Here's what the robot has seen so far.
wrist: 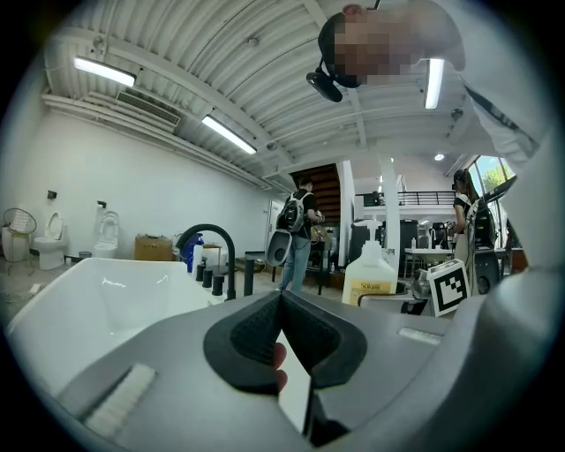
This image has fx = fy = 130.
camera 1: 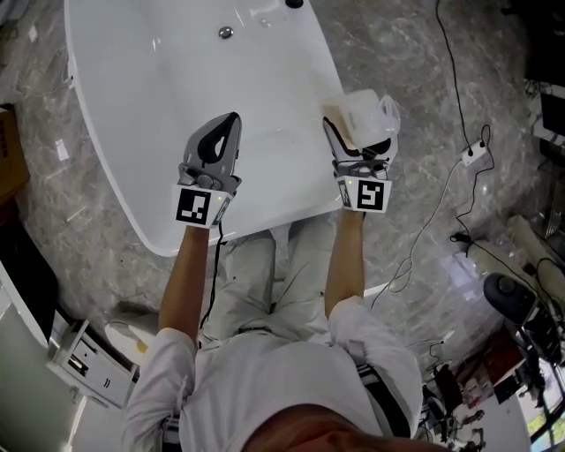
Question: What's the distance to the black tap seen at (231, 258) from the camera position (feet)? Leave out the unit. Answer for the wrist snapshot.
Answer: 1.5

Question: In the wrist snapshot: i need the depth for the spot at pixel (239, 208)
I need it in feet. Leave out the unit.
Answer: 12.4

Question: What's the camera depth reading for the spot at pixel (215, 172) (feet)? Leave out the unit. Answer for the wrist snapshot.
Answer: 10.1

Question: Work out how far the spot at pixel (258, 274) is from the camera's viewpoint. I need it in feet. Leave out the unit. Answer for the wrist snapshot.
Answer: 9.5

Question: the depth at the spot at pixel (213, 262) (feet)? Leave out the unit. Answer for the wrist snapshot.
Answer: 7.8

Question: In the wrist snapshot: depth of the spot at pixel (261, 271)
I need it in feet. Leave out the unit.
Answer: 10.0

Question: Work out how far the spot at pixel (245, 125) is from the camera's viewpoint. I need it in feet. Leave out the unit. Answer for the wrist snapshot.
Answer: 6.2

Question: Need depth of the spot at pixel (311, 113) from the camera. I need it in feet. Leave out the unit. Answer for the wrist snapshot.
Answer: 5.8

